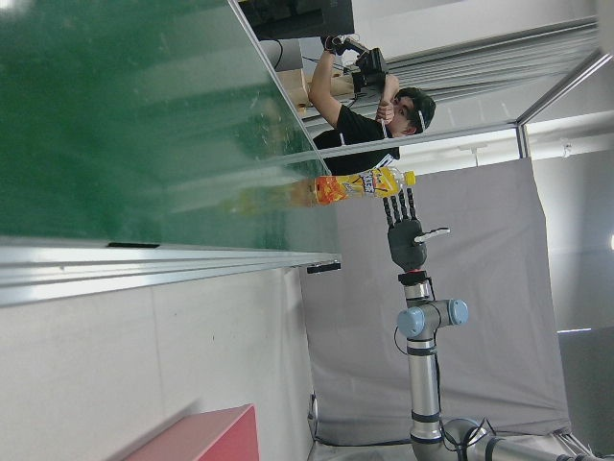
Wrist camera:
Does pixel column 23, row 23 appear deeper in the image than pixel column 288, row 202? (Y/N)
N
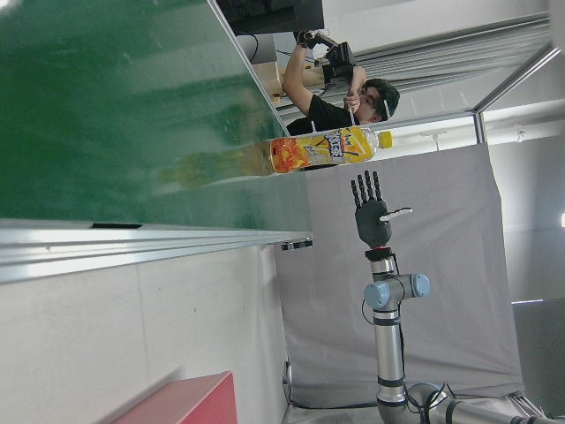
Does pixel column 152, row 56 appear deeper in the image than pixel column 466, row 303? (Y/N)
N
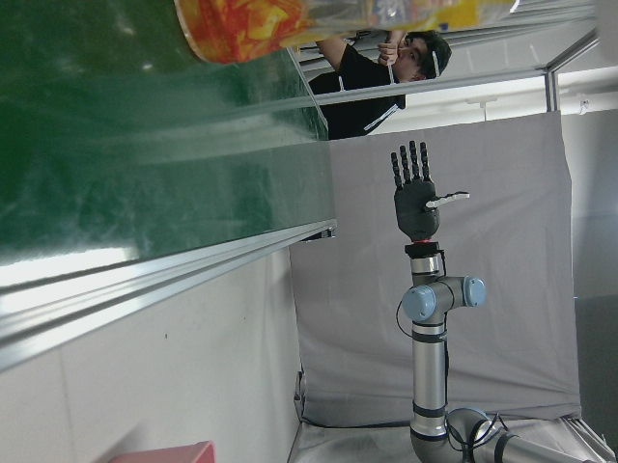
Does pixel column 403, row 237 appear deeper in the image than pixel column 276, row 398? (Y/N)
Y
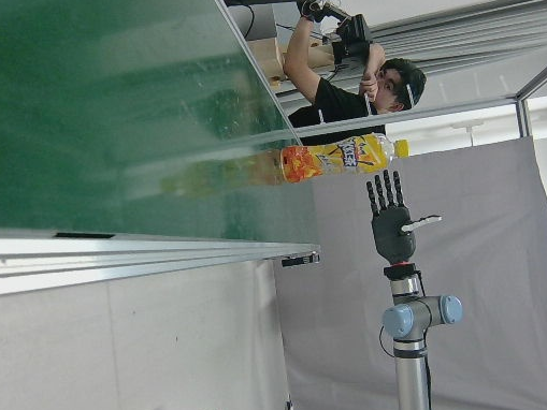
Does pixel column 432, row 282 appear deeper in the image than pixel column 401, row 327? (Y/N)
Y
